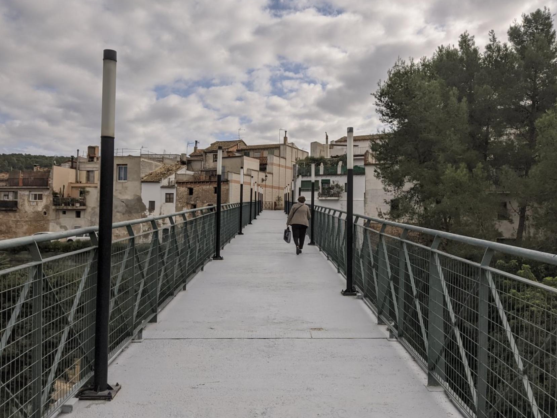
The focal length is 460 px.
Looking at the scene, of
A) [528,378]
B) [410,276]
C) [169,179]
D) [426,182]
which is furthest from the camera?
[169,179]

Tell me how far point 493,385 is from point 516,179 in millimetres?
21980

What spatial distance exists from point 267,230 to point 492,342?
15.9m

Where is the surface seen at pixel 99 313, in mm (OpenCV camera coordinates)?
(-1102, 644, 2897)

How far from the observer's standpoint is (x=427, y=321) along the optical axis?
336cm

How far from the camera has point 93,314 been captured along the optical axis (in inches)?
122

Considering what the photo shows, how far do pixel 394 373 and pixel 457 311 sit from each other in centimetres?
79

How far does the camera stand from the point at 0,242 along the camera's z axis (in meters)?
2.07

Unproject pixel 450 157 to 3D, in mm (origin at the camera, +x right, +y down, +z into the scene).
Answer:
(9041, -2684, 23954)

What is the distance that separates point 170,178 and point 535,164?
32.9 meters

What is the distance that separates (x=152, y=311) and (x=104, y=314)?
185 cm

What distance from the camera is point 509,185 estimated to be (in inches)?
859

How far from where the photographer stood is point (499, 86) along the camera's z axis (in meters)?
24.6

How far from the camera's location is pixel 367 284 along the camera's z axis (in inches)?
224

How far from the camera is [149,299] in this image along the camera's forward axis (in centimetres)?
459

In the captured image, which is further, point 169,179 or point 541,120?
point 169,179

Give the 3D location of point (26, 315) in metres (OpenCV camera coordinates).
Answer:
(-1.25, 0.53, 2.35)

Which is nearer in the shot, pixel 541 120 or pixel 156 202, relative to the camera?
pixel 541 120

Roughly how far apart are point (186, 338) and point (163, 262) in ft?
4.09

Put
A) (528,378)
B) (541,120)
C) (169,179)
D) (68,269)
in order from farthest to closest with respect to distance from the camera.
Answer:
(169,179) > (541,120) > (68,269) > (528,378)

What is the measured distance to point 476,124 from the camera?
82.1ft

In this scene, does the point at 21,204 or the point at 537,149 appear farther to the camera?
the point at 21,204

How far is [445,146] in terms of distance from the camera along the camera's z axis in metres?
23.9
